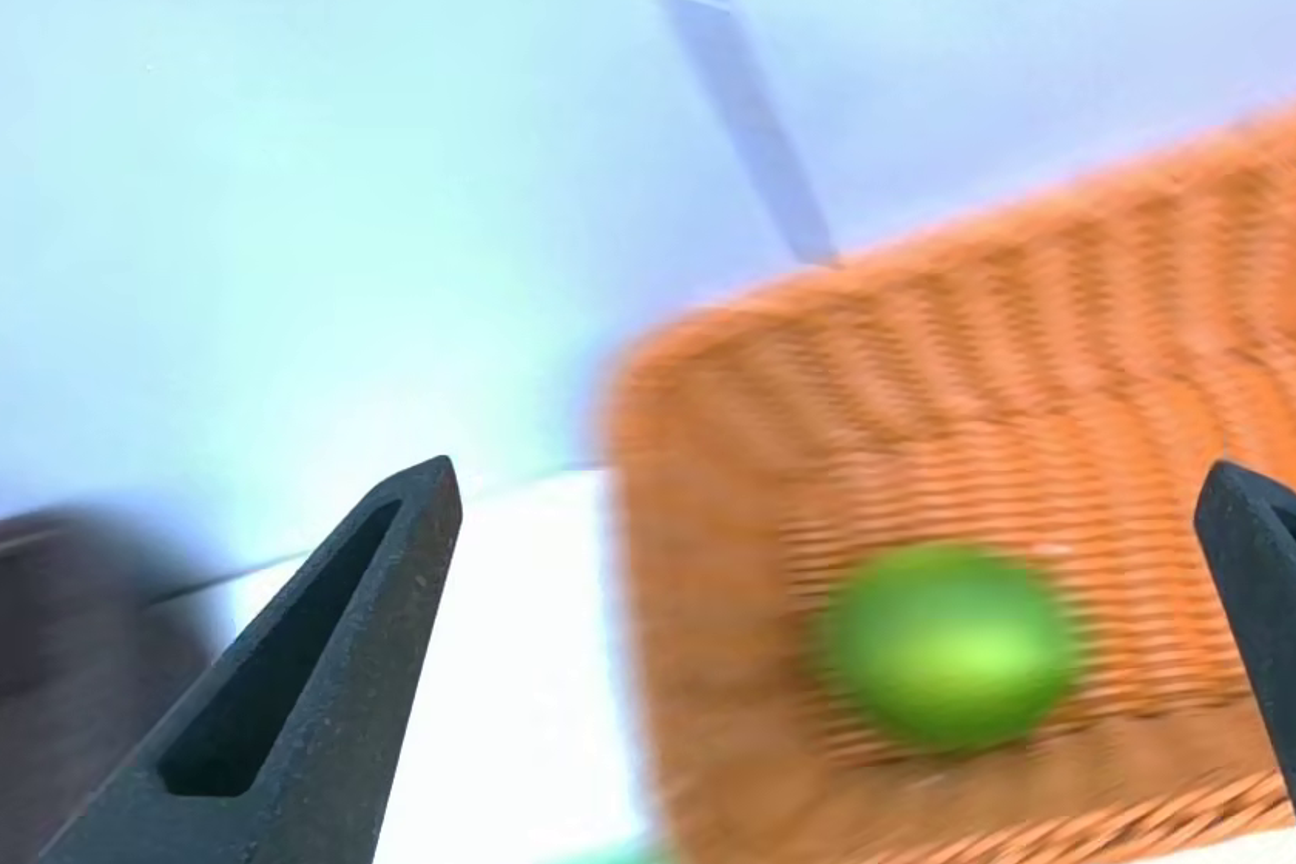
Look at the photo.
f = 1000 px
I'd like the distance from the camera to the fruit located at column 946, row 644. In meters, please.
0.302 m.
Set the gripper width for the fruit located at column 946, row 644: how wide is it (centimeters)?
8.5 cm.
